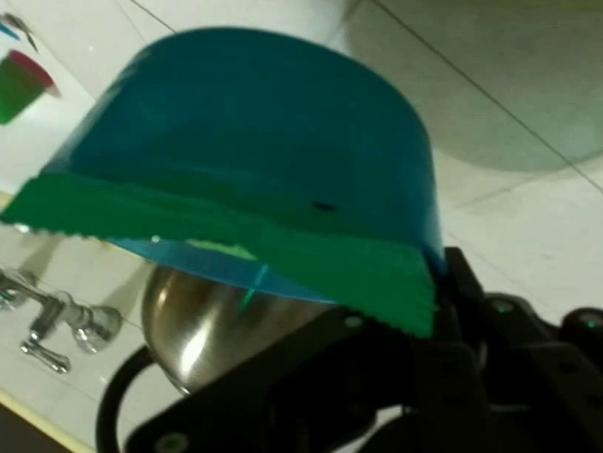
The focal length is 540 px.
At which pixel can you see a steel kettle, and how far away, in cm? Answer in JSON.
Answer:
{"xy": [214, 326], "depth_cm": 40.8}

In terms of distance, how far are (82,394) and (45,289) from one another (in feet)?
0.500

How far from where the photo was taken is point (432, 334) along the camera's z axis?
110 millimetres

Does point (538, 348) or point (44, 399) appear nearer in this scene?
point (538, 348)

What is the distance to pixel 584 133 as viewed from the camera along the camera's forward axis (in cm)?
19.7

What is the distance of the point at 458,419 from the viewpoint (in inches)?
3.23

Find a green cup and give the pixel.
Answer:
(8, 91)

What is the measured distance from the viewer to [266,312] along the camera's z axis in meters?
0.409

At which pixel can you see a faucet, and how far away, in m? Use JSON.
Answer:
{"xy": [71, 318], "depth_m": 0.755}

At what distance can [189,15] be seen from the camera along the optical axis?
10.07 inches

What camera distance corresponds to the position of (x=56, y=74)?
412 mm

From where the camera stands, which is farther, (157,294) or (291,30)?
(157,294)

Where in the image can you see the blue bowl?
(258, 124)

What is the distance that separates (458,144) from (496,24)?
2.87 inches

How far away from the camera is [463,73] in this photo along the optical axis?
202mm

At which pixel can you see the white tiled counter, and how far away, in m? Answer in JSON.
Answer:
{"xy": [569, 236], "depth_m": 0.261}

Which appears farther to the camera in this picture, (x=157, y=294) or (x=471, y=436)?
(x=157, y=294)

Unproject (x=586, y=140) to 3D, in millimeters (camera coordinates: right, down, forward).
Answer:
(108, -33, 200)

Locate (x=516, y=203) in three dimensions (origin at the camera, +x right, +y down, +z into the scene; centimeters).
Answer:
(10.4, -1.1, 25.8)

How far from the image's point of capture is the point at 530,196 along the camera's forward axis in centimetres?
24.8

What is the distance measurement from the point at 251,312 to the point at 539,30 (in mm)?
293

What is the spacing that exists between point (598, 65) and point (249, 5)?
13.7 centimetres
